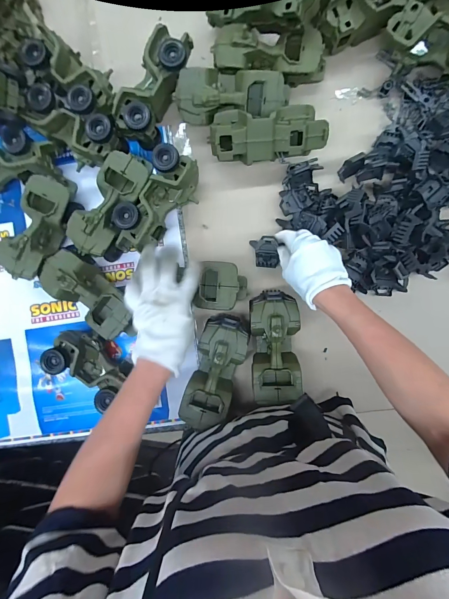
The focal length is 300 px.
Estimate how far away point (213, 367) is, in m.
0.475
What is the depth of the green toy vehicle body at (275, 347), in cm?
50.6
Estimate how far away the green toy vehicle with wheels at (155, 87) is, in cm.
51.6
